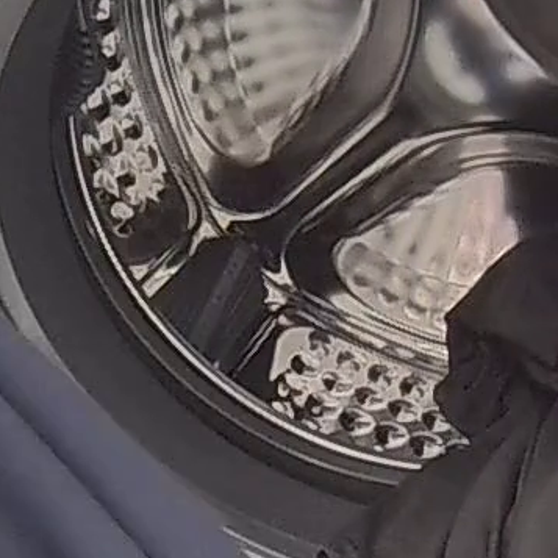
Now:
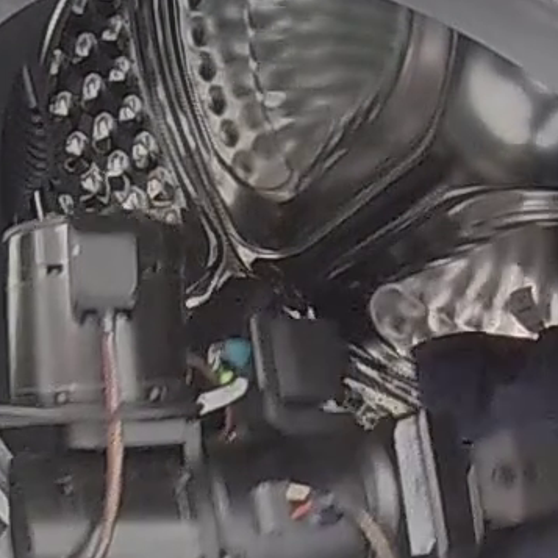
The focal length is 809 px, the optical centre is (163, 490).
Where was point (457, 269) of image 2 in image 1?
[418, 214]
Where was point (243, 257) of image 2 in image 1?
[219, 220]
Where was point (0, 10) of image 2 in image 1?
out of view
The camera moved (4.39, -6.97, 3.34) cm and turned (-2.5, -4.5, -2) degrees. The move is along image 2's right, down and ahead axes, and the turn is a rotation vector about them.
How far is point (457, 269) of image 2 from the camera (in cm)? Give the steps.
Same point in image 1: (418, 214)
Lens distortion: too large to triangulate
Depth by eye ≈ 47.8 cm
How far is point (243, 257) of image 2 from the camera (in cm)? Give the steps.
Same point in image 1: (219, 220)
Lens distortion: too large to triangulate
Depth by eye ≈ 55.8 cm
